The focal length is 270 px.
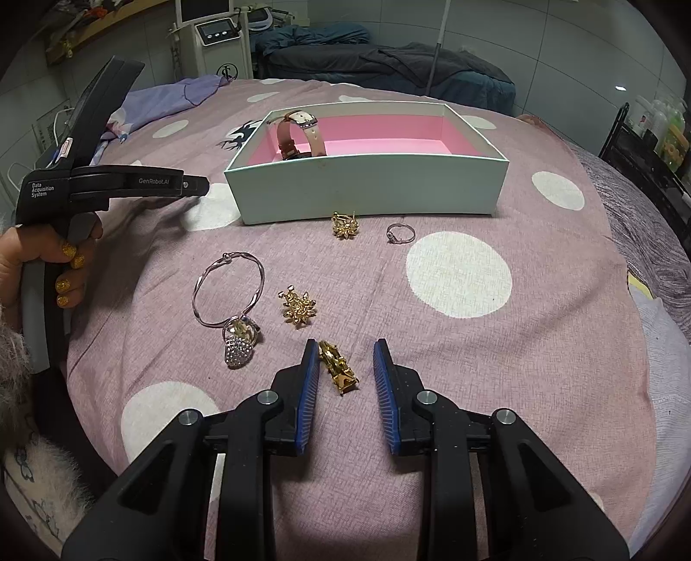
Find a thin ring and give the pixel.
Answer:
(400, 234)

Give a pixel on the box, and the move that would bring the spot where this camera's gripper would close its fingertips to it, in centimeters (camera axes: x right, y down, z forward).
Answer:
(367, 190), offset (1.4, -9.6, 4.2)

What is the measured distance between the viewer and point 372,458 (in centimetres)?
9.0

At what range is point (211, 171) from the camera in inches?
9.55

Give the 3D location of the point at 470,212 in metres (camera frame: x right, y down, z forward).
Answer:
(0.097, -0.051, 0.183)

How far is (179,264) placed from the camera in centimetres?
16.5

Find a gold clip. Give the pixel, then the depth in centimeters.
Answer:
(338, 366), 11.5 centimeters

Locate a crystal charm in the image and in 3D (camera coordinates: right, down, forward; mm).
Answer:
(239, 351), at (-51, 35, 119)

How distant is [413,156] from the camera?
0.493ft

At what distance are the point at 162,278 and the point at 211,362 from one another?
81 mm

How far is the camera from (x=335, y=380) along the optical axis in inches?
4.44

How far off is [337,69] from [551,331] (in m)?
1.236

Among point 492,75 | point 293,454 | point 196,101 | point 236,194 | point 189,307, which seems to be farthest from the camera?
point 492,75

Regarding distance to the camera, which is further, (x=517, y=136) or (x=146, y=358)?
(x=517, y=136)

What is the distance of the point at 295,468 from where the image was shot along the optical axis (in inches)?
3.50

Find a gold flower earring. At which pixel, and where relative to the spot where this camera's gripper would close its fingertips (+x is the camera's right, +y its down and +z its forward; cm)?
[298,307], offset (-2.5, -2.1, 0.8)

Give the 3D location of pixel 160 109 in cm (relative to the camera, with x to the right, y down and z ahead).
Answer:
(-40.2, -36.9, 38.3)

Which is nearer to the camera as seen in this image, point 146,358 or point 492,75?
point 146,358

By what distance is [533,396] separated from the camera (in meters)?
0.096

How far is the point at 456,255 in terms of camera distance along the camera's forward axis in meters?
0.158

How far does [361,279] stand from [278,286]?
1.89 inches

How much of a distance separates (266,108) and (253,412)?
0.449 m
